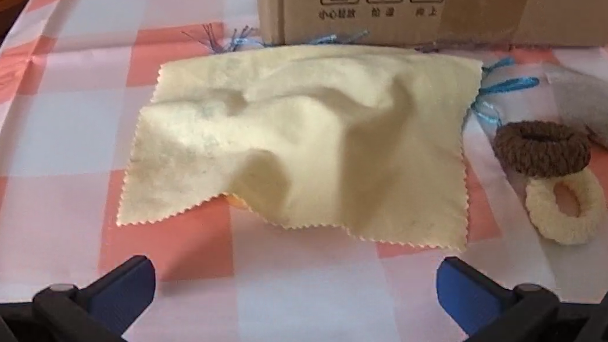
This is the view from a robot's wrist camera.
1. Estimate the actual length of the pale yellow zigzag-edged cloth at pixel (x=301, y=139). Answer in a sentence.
In the real world, the longest dimension of the pale yellow zigzag-edged cloth at pixel (x=301, y=139) is about 6.3 inches.
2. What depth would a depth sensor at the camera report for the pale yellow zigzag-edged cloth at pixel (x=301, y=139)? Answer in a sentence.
The pale yellow zigzag-edged cloth at pixel (x=301, y=139) has a depth from the camera of 6.7 inches.
